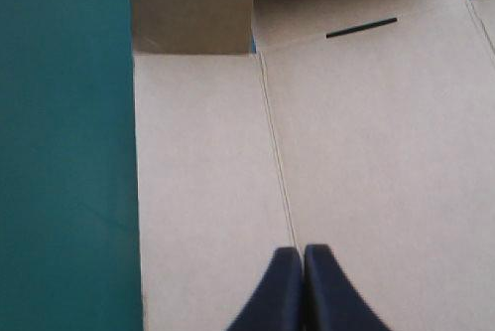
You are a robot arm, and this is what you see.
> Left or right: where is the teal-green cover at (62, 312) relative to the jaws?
left
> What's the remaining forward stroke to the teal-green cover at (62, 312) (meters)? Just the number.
0.162
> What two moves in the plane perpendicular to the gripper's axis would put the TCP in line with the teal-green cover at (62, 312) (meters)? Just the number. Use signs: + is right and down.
[-0.150, 0.137]
